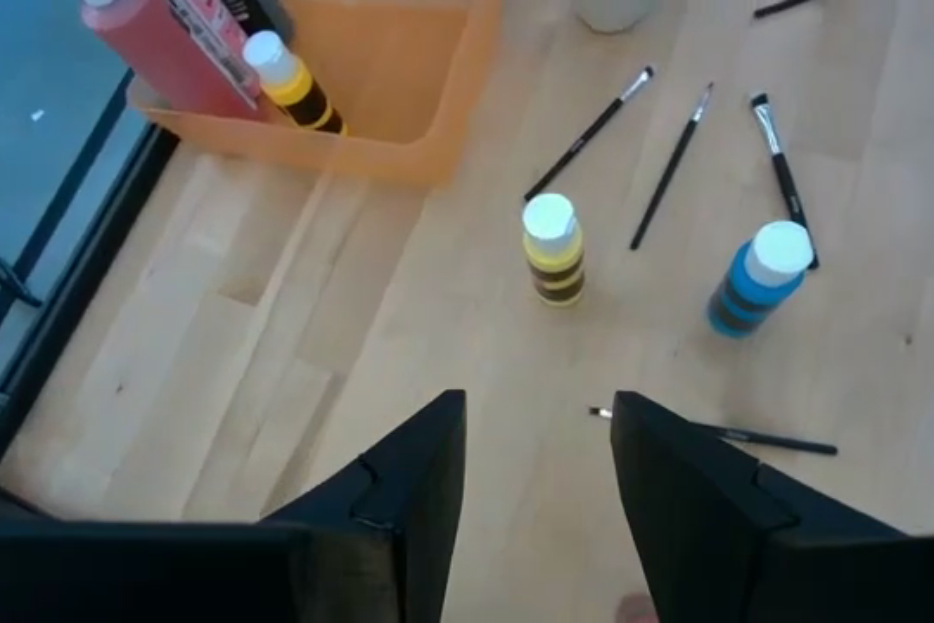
[request] If the robot turned its wrist camera as little as possible so that the blue bottle located at (758,279) just slipped out of view, would it turn right or left?
(a) left
(b) right
[reply] a
[request] To slide the blue bottle located at (758,279) toward the yellow bottle located at (552,250), which way do I push it, right or left, from the camera's view?
(a) left
(b) right
[reply] a
